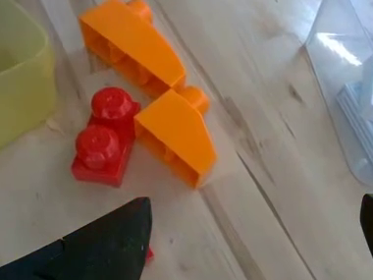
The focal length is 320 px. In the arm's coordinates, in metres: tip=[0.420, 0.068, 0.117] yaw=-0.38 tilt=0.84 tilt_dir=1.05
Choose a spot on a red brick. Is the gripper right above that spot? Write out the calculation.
Red brick: pixel (103, 136)
Where the gripper would land: (221, 269)
Offset right in the image ≈ -0.083 m
Offset up in the image ≈ 0.072 m
Image right, in the arm's axes = (cos(yaw), sin(yaw)) = (cos(-0.38), sin(-0.38)) = (0.929, -0.371)
Image up, in the arm's axes = (-sin(yaw), cos(yaw)) = (0.371, 0.929)
Move = offset right × image right + offset up × image up = -0.083 × (0.929, -0.371) + 0.072 × (0.371, 0.929) = (-0.050, 0.098) m
Target = tip + move = (0.420, 0.068) + (-0.050, 0.098) = (0.370, 0.166) m
Distance to move = √((-0.050)² + 0.098²) = 0.110 m
Lined up (within 0.02 m)? 0.110 ≥ 0.02, so no
